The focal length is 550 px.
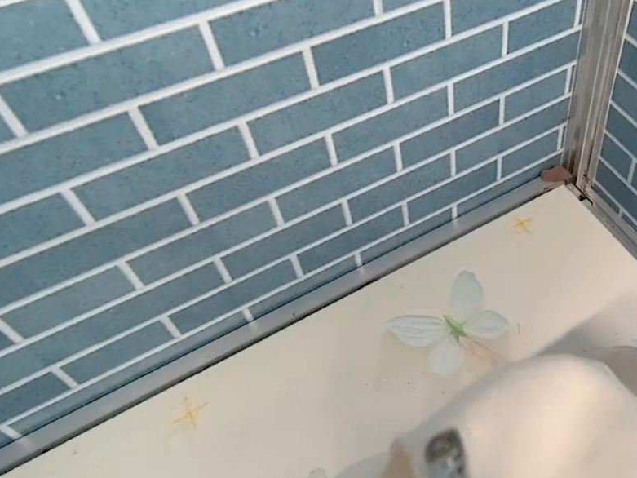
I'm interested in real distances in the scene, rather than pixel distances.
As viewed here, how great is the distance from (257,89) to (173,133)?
0.070 metres

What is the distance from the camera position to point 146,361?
2.032ft

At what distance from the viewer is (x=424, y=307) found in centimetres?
58.7

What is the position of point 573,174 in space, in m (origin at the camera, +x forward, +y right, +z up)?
(0.644, 0.326, 0.076)

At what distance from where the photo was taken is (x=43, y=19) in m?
0.383

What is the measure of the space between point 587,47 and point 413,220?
0.262 meters

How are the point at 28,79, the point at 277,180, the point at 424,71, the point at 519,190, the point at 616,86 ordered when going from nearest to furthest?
1. the point at 28,79
2. the point at 424,71
3. the point at 277,180
4. the point at 616,86
5. the point at 519,190

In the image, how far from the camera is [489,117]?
554mm

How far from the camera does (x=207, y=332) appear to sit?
2.060ft

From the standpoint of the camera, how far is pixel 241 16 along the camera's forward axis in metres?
0.416

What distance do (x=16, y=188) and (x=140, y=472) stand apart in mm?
254

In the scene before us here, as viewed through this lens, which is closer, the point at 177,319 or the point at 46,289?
the point at 46,289

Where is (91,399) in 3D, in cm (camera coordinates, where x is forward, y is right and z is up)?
(62.6, -20.8, -14.4)

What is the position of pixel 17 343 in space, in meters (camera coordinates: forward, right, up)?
(0.546, -0.236, -0.079)

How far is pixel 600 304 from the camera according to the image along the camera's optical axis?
53.7cm

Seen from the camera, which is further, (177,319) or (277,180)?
(177,319)

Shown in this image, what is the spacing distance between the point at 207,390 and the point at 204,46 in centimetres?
31.5

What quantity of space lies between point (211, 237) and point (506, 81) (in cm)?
31.7

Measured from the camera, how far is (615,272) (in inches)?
21.85

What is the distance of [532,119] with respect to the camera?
580 millimetres

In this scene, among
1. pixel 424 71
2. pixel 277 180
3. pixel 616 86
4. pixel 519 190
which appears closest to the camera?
pixel 424 71

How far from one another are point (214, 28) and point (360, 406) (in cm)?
33.5

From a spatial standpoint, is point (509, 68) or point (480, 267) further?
point (480, 267)
